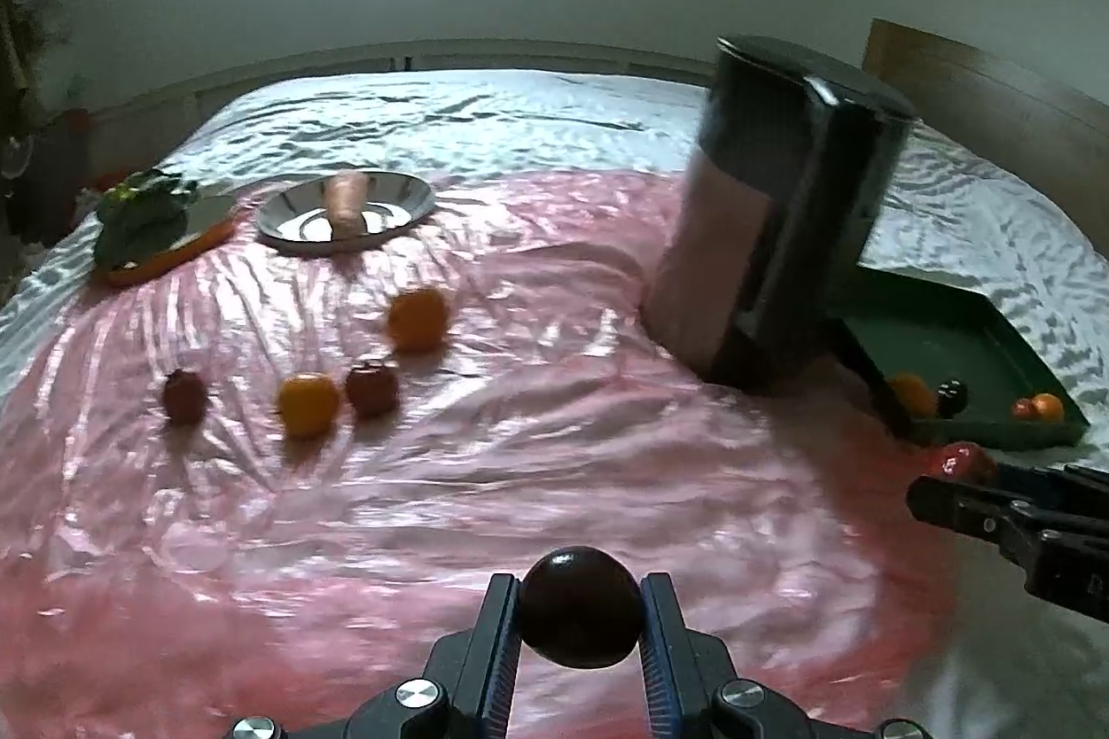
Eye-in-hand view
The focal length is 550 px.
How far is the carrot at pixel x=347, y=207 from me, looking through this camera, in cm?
41.6
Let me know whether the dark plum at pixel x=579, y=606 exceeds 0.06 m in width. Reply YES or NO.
NO
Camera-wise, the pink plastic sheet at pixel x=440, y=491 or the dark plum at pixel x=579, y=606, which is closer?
dark plum
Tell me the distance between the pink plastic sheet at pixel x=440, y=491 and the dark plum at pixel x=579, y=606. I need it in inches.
6.3
